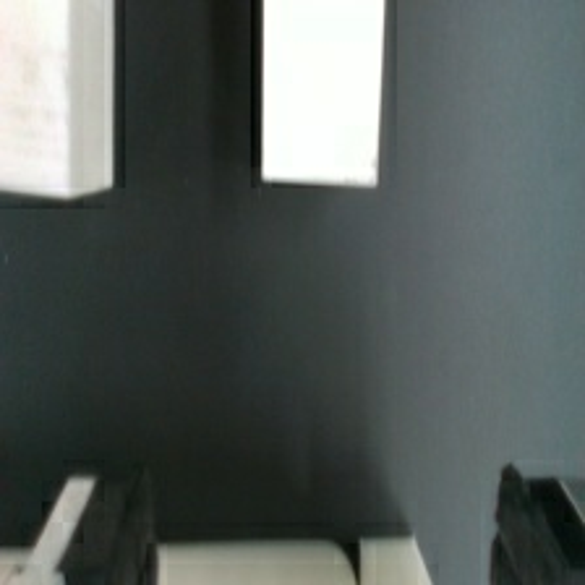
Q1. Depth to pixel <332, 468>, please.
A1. About 14.9 centimetres.

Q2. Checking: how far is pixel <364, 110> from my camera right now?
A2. About 10.6 centimetres.

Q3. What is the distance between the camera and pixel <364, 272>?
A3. About 14.3 centimetres.

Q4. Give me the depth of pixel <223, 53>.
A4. About 13.3 centimetres.

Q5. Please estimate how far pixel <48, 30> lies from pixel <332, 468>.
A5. About 11.4 centimetres.

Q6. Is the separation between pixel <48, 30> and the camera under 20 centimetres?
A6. Yes.

